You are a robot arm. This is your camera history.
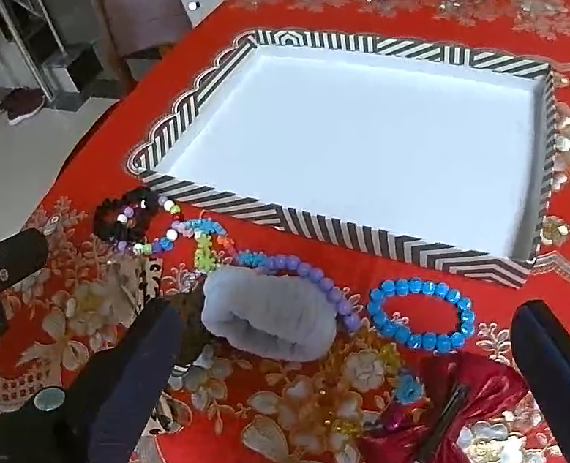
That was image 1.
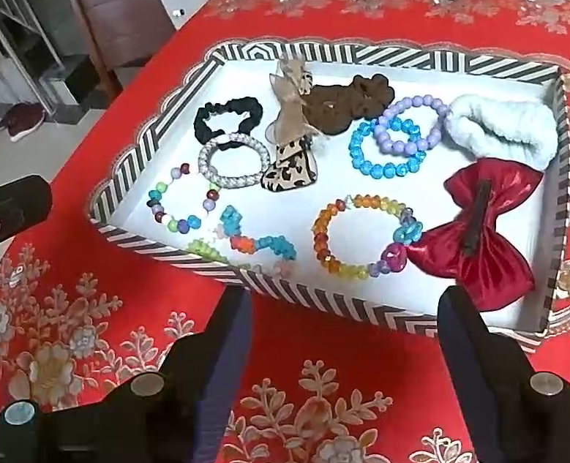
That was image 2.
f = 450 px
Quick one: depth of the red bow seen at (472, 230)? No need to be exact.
Approximately 26 centimeters.

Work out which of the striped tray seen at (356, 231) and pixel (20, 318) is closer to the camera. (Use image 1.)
The striped tray seen at (356, 231).

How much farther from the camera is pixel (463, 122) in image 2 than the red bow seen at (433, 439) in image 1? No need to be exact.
6 centimeters.

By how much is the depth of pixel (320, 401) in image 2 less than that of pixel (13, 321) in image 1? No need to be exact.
11 centimeters.

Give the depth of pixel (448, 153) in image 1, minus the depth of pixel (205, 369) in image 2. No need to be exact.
27 centimeters.

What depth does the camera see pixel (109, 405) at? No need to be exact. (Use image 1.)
Approximately 8 centimeters.

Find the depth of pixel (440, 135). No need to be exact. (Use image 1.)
Approximately 37 centimeters.

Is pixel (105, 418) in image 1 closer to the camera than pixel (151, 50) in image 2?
Yes.

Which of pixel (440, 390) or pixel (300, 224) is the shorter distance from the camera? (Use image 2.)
Pixel (440, 390).

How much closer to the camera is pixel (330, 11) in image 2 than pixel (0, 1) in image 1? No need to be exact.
122 centimeters.

